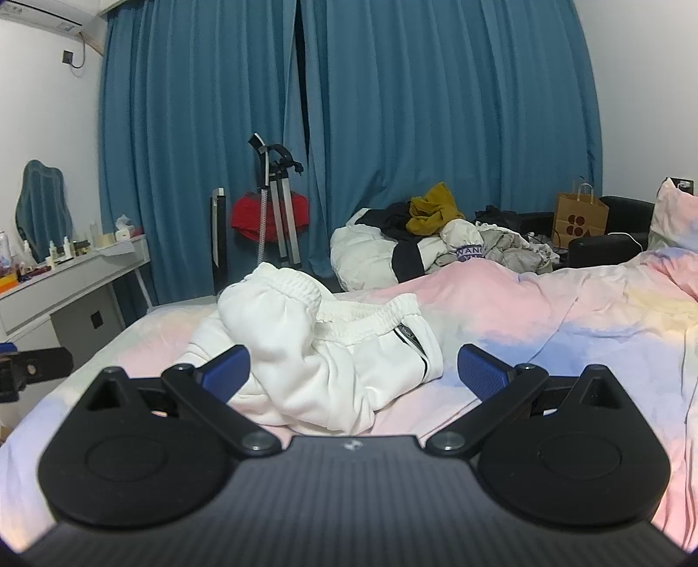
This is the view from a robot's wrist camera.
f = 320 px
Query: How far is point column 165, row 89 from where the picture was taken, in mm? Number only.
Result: 1483
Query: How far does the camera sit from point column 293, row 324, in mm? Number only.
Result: 357
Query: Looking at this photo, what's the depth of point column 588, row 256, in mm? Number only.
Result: 900
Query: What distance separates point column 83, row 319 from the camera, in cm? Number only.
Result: 146.7
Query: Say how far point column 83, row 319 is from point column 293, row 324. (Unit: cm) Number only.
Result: 199.4
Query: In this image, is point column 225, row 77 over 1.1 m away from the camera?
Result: yep
